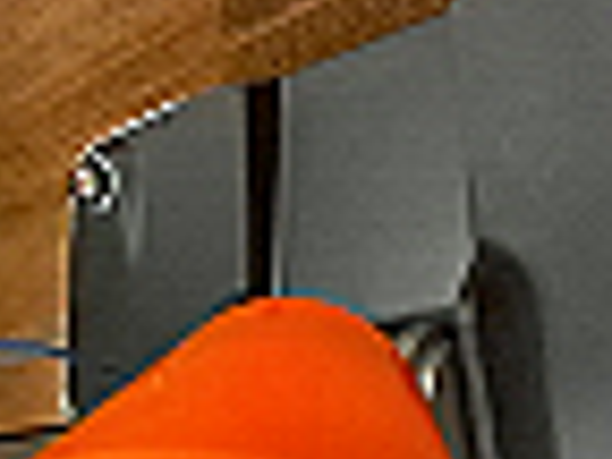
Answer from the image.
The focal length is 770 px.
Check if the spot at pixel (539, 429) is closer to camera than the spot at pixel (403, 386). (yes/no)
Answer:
No
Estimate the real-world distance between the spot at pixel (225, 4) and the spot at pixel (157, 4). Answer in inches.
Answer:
Roughly 5.1 inches
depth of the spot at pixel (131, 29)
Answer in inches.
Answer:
Roughly 44.7 inches
